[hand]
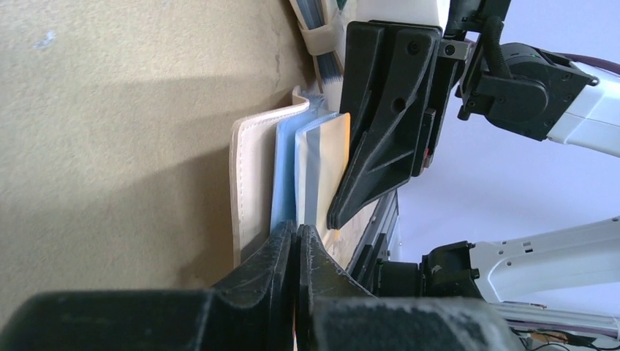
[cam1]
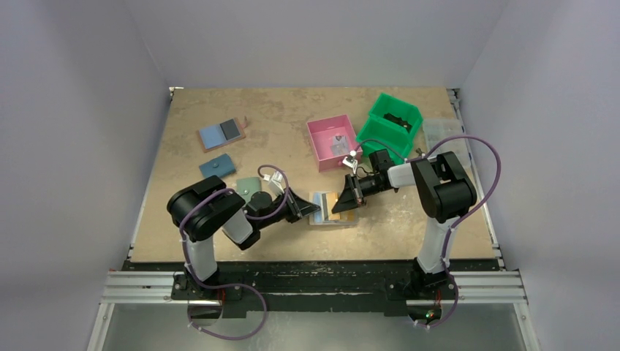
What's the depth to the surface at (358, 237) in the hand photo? Approx. 17.2 inches
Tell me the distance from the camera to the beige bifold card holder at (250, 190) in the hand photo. Approx. 5.5 inches
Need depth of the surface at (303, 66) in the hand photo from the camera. Approx. 10.7 inches
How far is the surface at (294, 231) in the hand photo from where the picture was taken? Approx. 5.0 inches
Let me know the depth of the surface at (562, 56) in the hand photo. Approx. 10.5 inches
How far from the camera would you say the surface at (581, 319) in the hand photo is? Approx. 25.5 inches
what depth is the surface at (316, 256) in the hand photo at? Approx. 3.9 inches
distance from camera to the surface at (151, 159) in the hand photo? Approx. 5.0 inches
